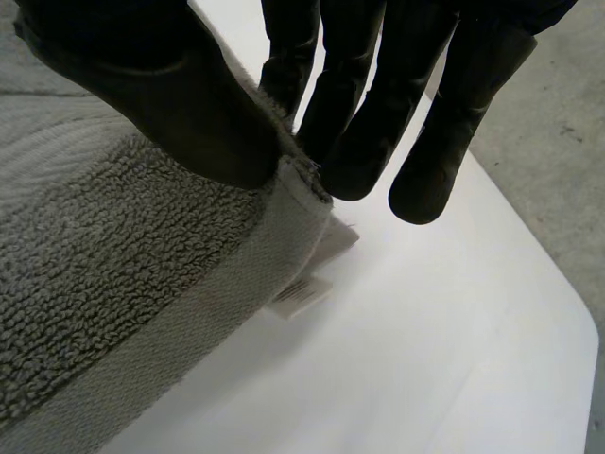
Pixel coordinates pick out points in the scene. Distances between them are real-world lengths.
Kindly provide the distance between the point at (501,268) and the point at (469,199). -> roughly 9.0 cm
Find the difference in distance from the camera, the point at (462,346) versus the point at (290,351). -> roughly 9.2 cm
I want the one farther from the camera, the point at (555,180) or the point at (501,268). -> the point at (555,180)
